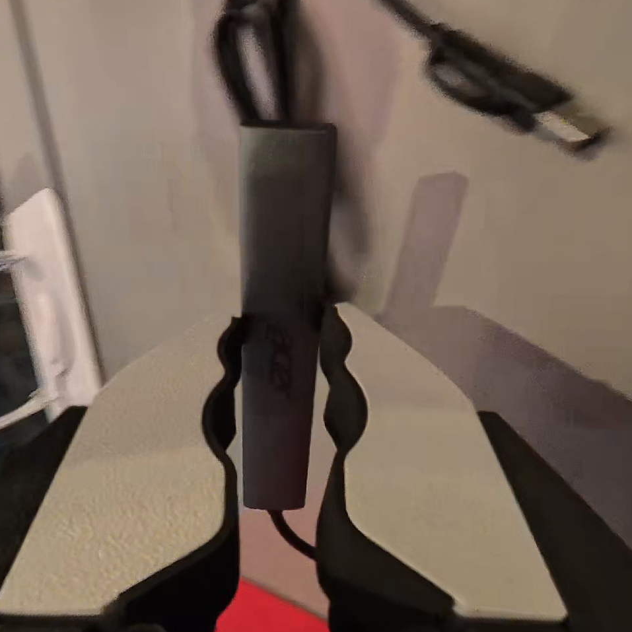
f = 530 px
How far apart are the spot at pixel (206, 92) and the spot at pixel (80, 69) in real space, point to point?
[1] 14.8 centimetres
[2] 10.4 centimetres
1
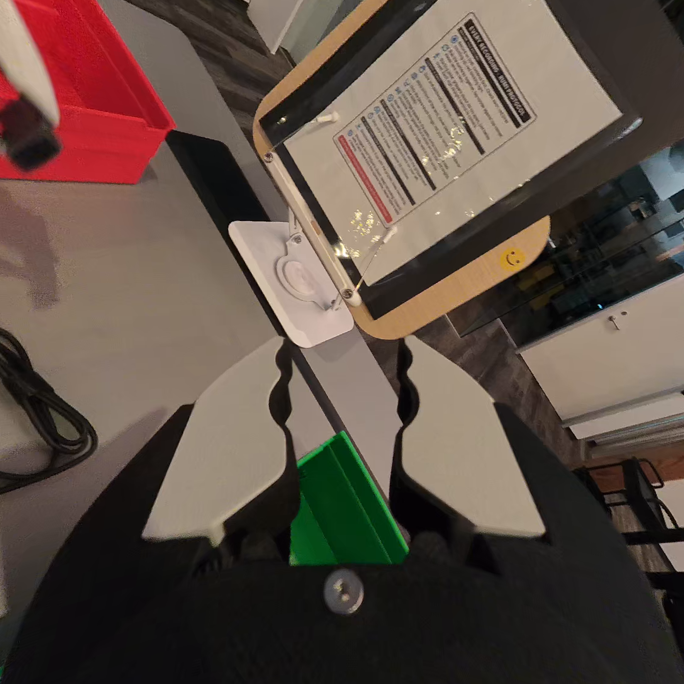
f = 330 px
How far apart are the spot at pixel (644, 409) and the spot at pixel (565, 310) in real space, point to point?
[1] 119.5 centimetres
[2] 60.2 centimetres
1
